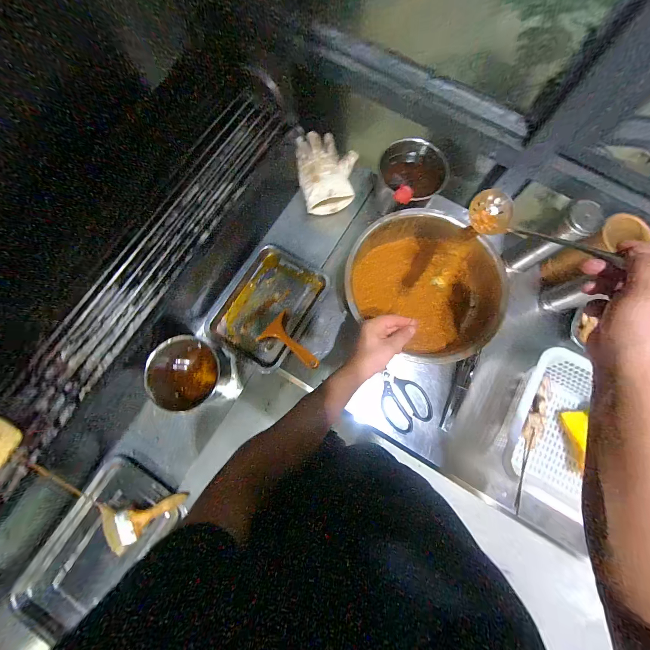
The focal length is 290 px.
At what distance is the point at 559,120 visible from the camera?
53.8 centimetres

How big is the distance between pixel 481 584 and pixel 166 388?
0.580m

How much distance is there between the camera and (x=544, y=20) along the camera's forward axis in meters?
0.813

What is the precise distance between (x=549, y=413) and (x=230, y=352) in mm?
691

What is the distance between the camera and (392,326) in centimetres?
45.6

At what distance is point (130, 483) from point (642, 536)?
0.759m

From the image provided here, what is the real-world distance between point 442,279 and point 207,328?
55.2 cm

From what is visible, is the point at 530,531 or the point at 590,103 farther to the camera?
the point at 530,531

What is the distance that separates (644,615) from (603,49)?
73.3 centimetres

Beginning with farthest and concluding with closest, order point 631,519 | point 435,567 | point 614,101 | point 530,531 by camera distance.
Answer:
point 530,531, point 614,101, point 435,567, point 631,519

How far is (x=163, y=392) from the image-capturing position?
0.575 meters

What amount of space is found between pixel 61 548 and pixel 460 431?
847 millimetres

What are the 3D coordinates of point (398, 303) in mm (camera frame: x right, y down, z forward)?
(166, -49, 645)

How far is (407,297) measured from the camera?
65.3 centimetres

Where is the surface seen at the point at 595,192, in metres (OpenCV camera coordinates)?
(0.532, -0.261, 0.562)

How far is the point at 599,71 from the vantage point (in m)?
0.472

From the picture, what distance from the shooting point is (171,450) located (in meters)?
0.588

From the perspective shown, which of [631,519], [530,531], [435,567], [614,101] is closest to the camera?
[631,519]

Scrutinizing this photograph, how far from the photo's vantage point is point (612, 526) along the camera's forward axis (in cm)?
25.7

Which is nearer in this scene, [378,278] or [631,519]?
[631,519]

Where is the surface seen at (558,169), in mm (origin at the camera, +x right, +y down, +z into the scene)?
(474, -316, 580)

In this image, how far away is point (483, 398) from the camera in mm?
660

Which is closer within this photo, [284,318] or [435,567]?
[435,567]
